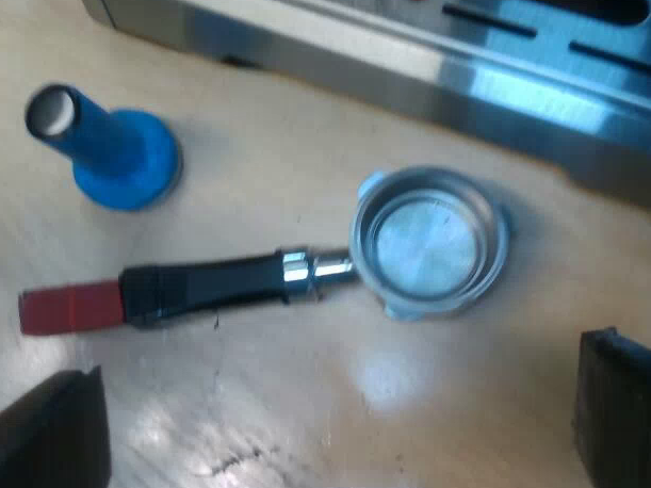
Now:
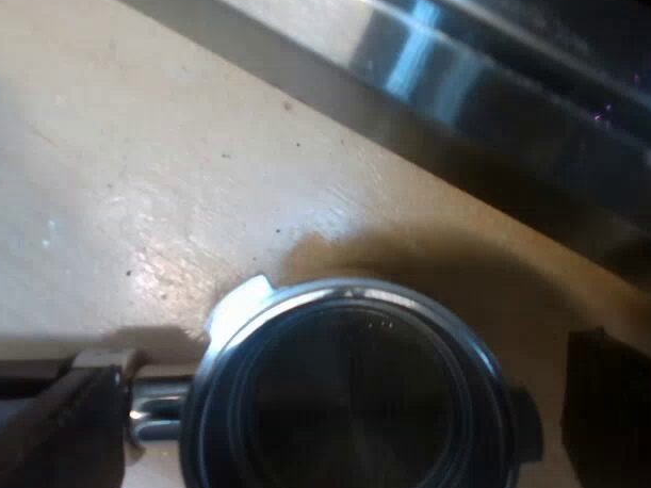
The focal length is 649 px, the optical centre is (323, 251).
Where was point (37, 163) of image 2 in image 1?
[250, 170]
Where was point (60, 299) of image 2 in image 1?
[264, 236]
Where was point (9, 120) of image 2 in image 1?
[235, 152]
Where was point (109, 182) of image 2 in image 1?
[287, 174]
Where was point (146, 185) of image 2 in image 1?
[306, 172]
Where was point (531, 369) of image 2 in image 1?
[517, 233]
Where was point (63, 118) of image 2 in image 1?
[263, 147]
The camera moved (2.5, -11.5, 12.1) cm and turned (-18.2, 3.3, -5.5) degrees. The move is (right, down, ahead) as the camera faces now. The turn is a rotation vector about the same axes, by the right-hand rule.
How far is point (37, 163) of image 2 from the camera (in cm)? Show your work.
Match in image 1: (250, 170)
Lens distortion: small
Corrected for the turn = (250, 170) rotated by (18.2, -3.3, 5.5) degrees = (222, -67)
Parallax in y = -67 - 163 = -230 px
Pixels from centre = -67 - 251 = -318 px
Depth = (focal length · move down - pixels from centre · move ahead) / parallax = (649 · (-11.5) - (-318) · 12.1) / (-230) = (-7463.5 - (-3847.8)) / (-230) = -3615.7 / (-230) = 15.7 cm
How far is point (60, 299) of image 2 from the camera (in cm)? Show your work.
Match in image 1: (264, 236)
Lens distortion: small
Corrected for the turn = (264, 236) rotated by (18.2, -3.3, 5.5) degrees = (233, 12)
Parallax in y = 12 - 299 = -287 px
Pixels from centre = 12 - 251 = -239 px
Depth = (focal length · move down - pixels from centre · move ahead) / parallax = (649 · (-11.5) - (-239) · 12.1) / (-287) = (-7463.5 - (-2891.9)) / (-287) = -4571.6 / (-287) = 15.9 cm
